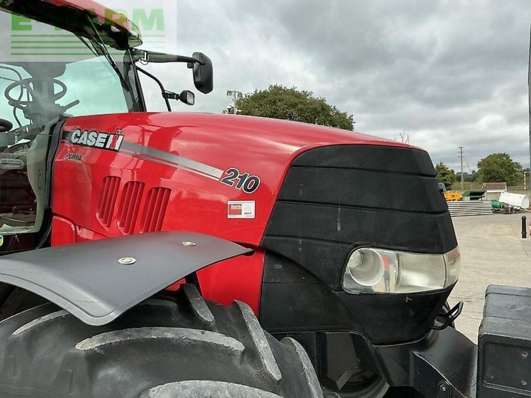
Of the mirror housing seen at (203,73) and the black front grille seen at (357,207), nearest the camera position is the black front grille.
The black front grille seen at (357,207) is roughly 0.8 metres across.
